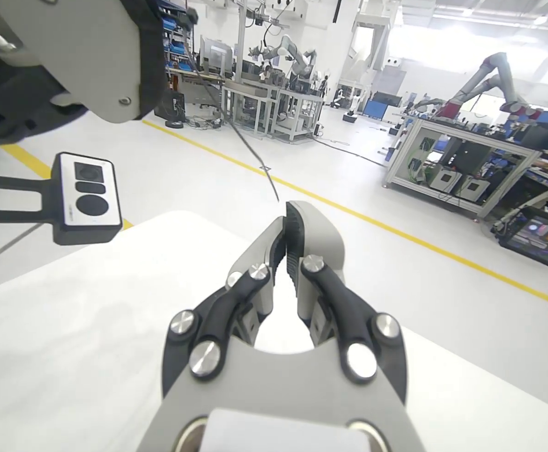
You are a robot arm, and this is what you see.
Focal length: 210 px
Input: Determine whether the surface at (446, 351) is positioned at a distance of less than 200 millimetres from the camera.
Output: No
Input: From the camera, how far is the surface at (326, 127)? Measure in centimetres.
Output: 484.2 centimetres
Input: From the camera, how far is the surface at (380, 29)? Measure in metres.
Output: 4.808 metres
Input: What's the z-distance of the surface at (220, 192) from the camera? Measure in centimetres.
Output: 186.7 centimetres
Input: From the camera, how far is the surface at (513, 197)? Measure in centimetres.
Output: 214.9 centimetres
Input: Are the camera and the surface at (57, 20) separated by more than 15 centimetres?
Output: No
